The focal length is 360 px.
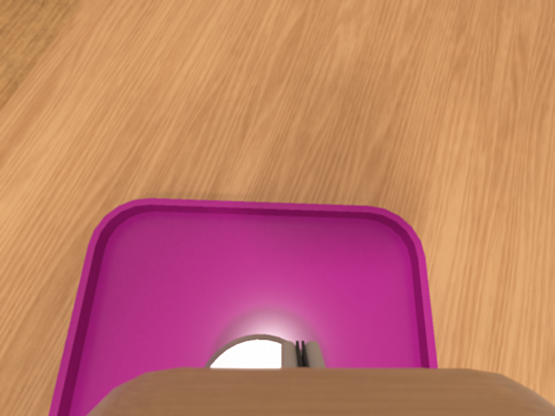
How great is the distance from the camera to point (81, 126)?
34.0cm

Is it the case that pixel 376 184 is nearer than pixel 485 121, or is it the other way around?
pixel 376 184

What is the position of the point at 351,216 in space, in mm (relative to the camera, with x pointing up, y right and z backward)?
(-7, 61, -299)

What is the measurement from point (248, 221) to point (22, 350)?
0.19 metres

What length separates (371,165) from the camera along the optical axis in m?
0.33

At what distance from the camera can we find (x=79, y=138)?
1.098 ft

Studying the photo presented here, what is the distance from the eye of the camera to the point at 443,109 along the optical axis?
0.35 meters

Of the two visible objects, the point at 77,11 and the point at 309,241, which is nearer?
the point at 309,241

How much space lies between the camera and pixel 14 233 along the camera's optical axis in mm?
302

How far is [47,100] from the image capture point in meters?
0.35

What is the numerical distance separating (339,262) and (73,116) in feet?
0.93

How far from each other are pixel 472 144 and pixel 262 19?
0.819 ft

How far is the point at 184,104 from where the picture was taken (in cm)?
34.9

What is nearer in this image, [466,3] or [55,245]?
[55,245]

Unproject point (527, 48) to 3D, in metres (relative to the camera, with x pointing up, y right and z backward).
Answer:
(0.166, 0.260, -0.375)

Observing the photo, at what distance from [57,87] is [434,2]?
40.7cm

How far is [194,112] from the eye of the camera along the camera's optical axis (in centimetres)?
34.5

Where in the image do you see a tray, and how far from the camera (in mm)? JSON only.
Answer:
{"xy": [240, 285], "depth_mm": 283}
